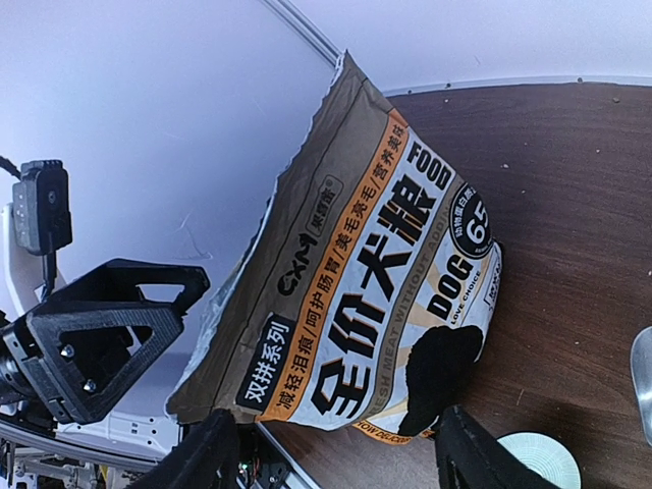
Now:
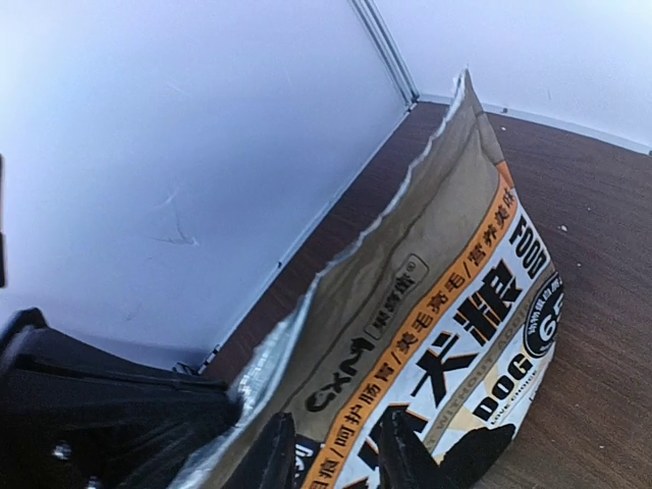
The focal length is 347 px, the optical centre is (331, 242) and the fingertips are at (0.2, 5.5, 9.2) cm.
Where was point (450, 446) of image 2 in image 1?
[415, 341]
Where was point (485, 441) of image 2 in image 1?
[451, 340]
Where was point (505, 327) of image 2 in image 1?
[430, 230]
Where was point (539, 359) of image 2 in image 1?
[478, 260]
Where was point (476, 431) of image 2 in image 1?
[437, 329]
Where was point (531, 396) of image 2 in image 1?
[486, 300]
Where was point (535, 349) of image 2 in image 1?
[470, 251]
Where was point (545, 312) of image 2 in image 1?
[467, 217]
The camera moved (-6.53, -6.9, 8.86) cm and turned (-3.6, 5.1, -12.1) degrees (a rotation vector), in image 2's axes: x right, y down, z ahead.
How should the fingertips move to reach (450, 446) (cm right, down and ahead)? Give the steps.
Match in image 1: (415, 341)
Lens distortion: too large to triangulate
Depth ≈ 20.3 cm
Right of the camera ≈ 8.4 cm
Down from the camera ≈ 14.3 cm
From the fingertips = (right, down, depth) - fingertips = (8.4, 14.3, 20.3) - (0.2, 5.5, 9.2) = (8.2, 8.8, 11.1) cm
Would closing now pinch that exact spot? no
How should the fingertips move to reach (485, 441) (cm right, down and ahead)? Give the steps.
Match in image 1: (451, 340)
Lens distortion: too large to triangulate
Depth ≈ 21.9 cm
Right of the camera ≈ 11.9 cm
Down from the camera ≈ 15.4 cm
From the fingertips = (right, down, depth) - fingertips = (11.9, 15.4, 21.9) - (0.2, 5.5, 9.2) = (11.7, 9.9, 12.7) cm
Would closing now pinch that exact spot? no
